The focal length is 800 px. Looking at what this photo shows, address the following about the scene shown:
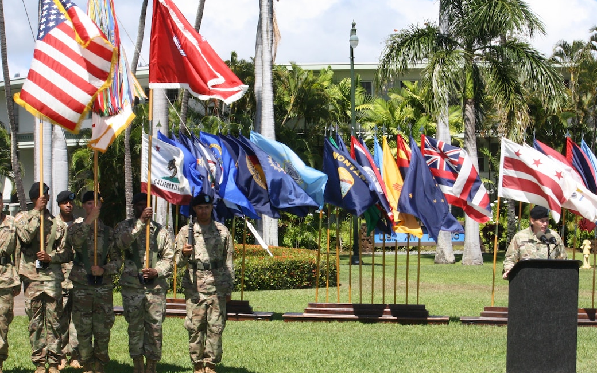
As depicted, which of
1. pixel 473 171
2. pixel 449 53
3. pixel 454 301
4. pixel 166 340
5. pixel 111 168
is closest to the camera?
pixel 166 340

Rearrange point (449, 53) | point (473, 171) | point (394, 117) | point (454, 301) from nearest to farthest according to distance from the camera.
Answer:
point (473, 171) → point (454, 301) → point (449, 53) → point (394, 117)

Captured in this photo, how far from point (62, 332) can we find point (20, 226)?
124 cm

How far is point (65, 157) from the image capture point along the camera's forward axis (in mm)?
20496

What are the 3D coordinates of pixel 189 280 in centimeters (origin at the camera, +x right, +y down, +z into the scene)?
(-119, 103, 875)

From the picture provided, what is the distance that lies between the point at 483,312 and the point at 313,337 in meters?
3.46

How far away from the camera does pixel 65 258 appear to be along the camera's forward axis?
8774 millimetres

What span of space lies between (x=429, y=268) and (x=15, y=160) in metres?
13.8

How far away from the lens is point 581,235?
4081cm

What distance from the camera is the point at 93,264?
8.63 m

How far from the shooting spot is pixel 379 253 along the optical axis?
3851cm

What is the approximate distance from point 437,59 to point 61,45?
17.3 m

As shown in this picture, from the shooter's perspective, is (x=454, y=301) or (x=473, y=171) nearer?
(x=473, y=171)

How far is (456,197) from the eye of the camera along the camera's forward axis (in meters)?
13.8

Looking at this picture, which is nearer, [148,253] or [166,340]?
[148,253]

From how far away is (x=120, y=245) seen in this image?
8.58 m

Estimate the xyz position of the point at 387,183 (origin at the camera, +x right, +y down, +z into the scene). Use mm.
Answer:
(1482, -57, 13412)

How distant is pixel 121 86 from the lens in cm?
926

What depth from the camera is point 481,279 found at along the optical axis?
2298cm

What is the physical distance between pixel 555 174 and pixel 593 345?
2859 mm

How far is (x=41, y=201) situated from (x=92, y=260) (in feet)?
2.79

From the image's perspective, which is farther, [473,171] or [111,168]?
[111,168]

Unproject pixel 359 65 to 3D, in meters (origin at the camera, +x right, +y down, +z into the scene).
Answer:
(3.47, -6.98, 46.05)
